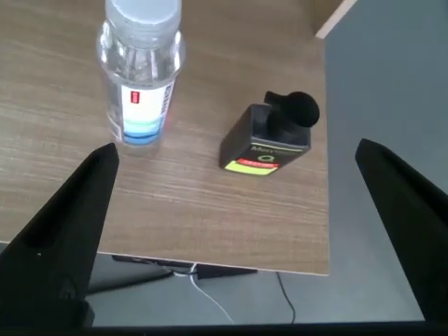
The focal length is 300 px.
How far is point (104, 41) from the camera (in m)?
0.187
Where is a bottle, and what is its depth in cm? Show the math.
Location: (265, 141)
Edges: (243, 114), (298, 157)
Size in pixels = sqrt((298 - 243)^2 + (157 - 114)^2) = 70 px
Real size: about 7.1 cm
Distance = focal length * real size / size in pixels = 300 * 7.1 / 70 = 30.4 cm
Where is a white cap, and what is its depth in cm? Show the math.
Location: (145, 19)
Edges: (109, 20), (179, 20)
Size in pixels = 179 - 109 = 70 px
Real size: about 3.8 cm
Distance = focal length * real size / size in pixels = 300 * 3.8 / 70 = 16.3 cm
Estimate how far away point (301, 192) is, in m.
0.389
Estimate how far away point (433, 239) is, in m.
0.078
